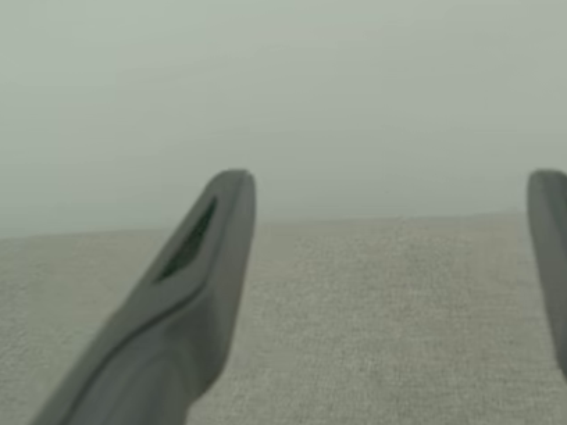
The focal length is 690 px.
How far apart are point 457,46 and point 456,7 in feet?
0.12

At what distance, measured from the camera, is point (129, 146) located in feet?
2.38

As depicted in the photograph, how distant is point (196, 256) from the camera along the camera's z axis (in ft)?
0.31

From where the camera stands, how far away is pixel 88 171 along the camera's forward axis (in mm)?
753

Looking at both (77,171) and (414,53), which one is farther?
(77,171)

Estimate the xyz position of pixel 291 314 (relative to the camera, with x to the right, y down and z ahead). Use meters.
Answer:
(0.005, 0.058, 0.398)

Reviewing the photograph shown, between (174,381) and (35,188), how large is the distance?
2.443ft

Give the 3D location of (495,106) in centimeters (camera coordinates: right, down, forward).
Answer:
(19.6, -9.9, 60.5)

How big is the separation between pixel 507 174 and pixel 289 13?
0.26 m

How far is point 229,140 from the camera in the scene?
0.69 meters

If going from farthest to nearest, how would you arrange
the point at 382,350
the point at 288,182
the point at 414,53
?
the point at 288,182, the point at 414,53, the point at 382,350

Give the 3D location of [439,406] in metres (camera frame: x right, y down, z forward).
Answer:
(0.072, 0.089, 0.312)

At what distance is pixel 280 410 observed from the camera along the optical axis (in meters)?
0.33

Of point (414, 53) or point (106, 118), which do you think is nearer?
point (414, 53)

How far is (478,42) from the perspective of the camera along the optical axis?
58.2 cm

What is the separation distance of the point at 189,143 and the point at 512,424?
1.587ft

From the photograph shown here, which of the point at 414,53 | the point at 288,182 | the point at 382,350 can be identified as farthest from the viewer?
the point at 288,182

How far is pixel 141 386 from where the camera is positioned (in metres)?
0.08

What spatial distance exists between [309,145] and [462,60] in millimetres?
172

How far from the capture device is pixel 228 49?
646mm

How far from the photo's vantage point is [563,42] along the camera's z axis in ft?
1.85

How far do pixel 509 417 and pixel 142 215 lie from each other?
0.53 m
